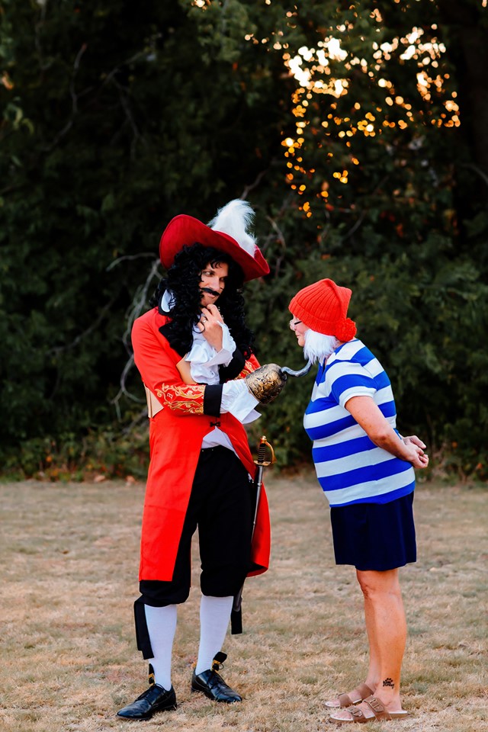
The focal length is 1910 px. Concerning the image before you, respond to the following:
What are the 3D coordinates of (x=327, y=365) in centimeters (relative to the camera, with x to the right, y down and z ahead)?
(29, 0, 669)

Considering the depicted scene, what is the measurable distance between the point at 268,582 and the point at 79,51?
11.2m

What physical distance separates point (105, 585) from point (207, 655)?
3.69m

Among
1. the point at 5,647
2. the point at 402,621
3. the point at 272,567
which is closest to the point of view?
the point at 402,621

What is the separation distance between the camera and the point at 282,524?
47.6 ft

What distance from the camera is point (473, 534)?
13.4 meters

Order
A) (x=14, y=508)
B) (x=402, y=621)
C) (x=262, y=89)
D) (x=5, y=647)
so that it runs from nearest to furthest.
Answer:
(x=402, y=621) < (x=5, y=647) < (x=14, y=508) < (x=262, y=89)

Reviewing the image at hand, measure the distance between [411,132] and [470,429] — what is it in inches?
132

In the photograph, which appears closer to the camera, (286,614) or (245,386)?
(245,386)

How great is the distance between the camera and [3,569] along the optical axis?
11680 millimetres

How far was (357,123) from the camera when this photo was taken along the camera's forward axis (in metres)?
19.1

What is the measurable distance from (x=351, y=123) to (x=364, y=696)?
41.1 feet

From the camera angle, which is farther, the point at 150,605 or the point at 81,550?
the point at 81,550

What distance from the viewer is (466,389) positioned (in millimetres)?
18609

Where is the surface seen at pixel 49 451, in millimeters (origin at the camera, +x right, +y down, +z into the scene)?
(-2075, 909, 20469)

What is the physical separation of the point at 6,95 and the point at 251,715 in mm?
14843

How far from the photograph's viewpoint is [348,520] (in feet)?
21.9

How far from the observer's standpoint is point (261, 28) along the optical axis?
1678 cm

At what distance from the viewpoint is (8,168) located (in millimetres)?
20500

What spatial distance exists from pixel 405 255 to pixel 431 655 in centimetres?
1068

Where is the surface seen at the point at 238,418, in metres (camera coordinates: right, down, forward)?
(-0.02, 0.19, 6.91)

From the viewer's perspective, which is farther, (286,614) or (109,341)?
(109,341)

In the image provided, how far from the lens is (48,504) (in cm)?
1650
